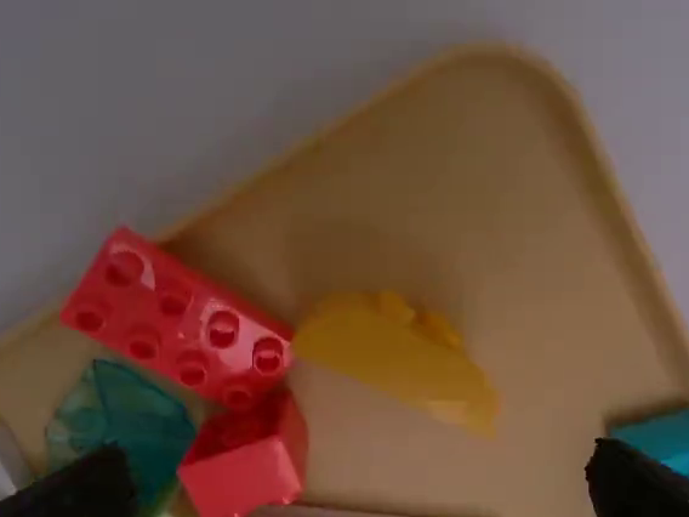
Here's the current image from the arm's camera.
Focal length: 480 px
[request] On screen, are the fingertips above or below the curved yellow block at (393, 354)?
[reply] The fingertips appear below the curved yellow block at (393, 354) in the shot.
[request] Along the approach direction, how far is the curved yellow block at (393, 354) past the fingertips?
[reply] That'd be 4.4 cm.
